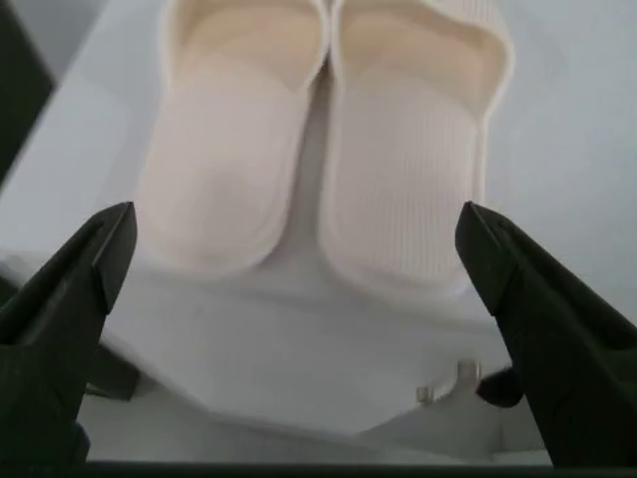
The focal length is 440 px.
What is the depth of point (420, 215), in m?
0.202
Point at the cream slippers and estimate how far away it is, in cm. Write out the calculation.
Position in the image: (232, 146)
Opposite edges: (155, 123), (299, 143)
Size in the image = √((299 - 155)² + (143 - 123)²) = 145 px
Real size ≈ 7.9 cm
Distance from the camera = focal length × real size / size in the image = 440 × 7.9 / 145 = 24.0 cm
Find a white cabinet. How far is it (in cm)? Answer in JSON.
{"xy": [591, 158], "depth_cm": 23.6}
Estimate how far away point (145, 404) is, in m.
0.940
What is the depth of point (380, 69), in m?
0.248
